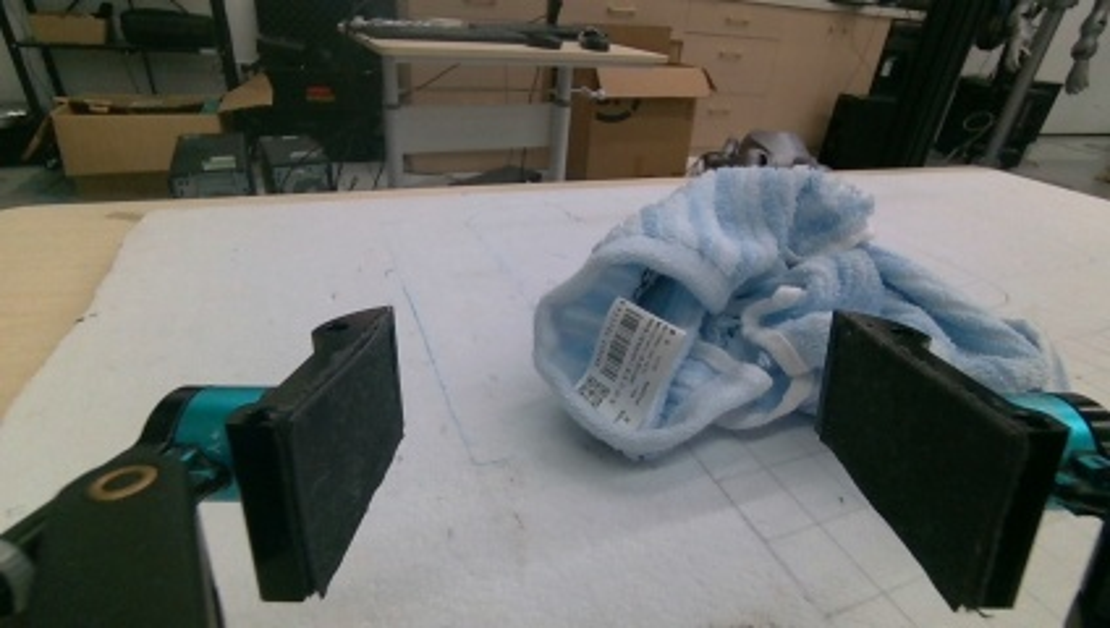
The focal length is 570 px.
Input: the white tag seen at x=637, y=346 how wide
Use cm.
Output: 2.5 centimetres
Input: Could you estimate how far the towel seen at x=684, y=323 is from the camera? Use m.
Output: 0.183 metres
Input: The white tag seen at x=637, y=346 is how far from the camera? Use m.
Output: 0.178 metres
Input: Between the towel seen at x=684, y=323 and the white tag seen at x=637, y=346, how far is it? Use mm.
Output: 18 millimetres
